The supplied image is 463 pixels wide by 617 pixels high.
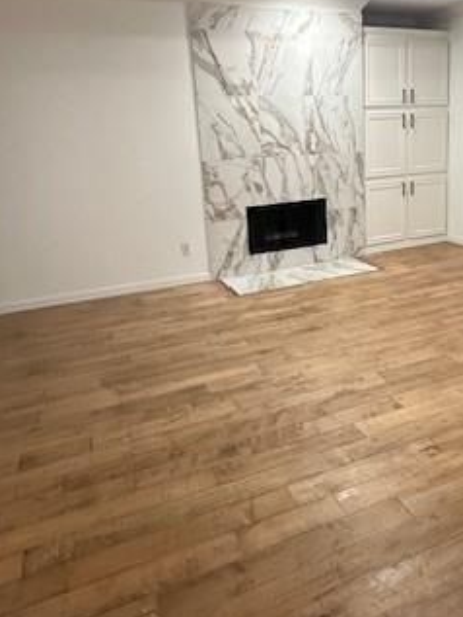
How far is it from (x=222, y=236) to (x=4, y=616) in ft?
11.5

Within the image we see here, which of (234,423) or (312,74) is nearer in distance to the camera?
(234,423)

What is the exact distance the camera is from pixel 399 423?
8.01ft

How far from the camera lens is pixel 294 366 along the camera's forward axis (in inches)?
123

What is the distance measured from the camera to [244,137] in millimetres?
4612

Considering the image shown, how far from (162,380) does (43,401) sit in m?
0.63

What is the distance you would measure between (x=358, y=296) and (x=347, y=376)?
1393mm

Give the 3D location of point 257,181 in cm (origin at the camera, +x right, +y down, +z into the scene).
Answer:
(28, -125, 478)

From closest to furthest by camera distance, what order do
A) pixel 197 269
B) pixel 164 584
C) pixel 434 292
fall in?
pixel 164 584 < pixel 434 292 < pixel 197 269

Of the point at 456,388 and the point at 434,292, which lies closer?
the point at 456,388

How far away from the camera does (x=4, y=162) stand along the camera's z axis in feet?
14.0

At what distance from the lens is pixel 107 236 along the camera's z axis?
4.63 meters

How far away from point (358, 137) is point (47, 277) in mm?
3239

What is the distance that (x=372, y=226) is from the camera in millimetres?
5317

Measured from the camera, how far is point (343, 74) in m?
4.67

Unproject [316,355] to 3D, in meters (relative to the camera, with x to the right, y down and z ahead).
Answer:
(0.56, 0.27, 3.23)

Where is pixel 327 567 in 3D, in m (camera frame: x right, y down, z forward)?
(0.33, 0.83, 1.76)

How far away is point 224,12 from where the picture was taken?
13.9ft

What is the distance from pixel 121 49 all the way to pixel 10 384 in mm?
2778

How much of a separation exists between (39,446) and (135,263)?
2.37m

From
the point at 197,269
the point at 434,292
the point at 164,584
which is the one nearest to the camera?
the point at 164,584

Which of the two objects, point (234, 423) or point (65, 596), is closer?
point (65, 596)

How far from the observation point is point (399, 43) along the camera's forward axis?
15.7 feet
